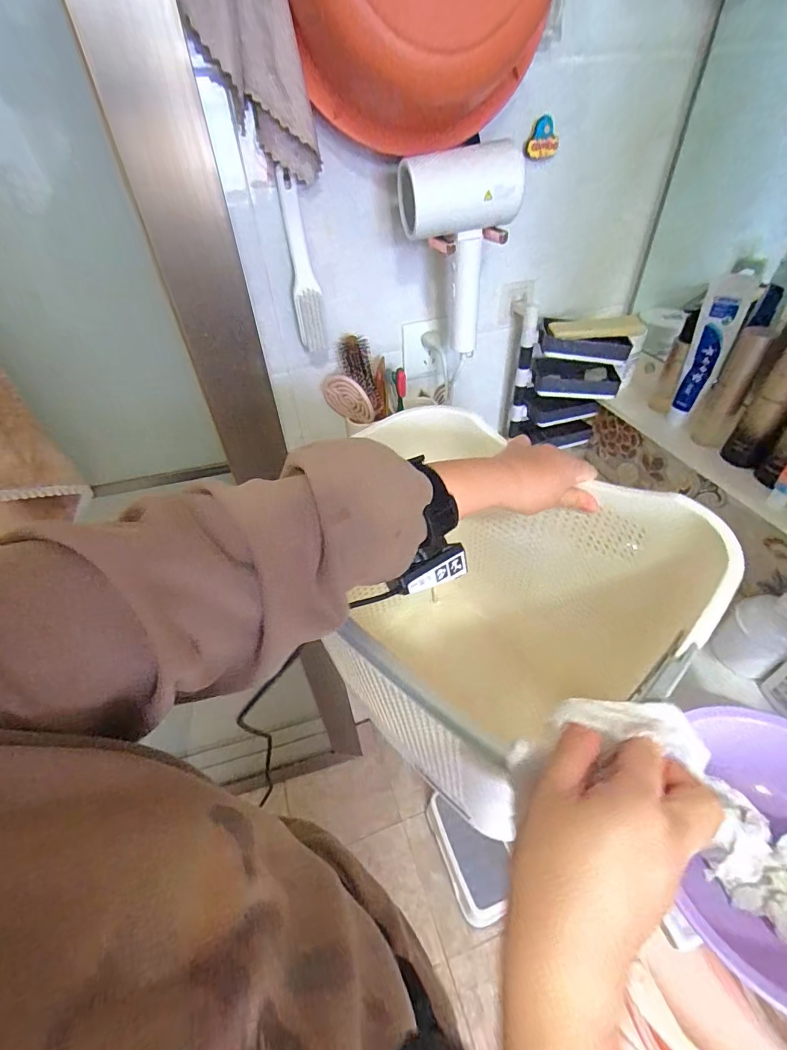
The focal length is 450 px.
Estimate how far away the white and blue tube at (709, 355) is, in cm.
56.6
